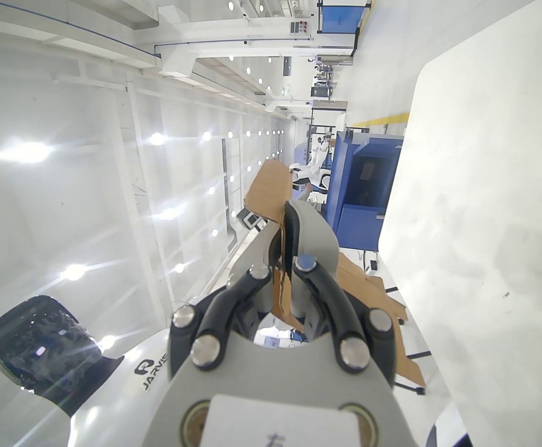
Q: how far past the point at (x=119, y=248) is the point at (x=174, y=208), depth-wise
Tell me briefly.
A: The point at (x=174, y=208) is farther by 1.11 m.
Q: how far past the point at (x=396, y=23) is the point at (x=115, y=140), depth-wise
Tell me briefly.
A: The point at (x=115, y=140) is farther by 0.86 m.
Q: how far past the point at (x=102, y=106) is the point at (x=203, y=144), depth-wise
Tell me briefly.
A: The point at (x=203, y=144) is farther by 2.37 m.
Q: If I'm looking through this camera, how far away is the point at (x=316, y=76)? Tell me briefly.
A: Maybe 6.11 m.
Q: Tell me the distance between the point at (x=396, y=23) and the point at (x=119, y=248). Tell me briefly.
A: Best guess: 5.52 m.
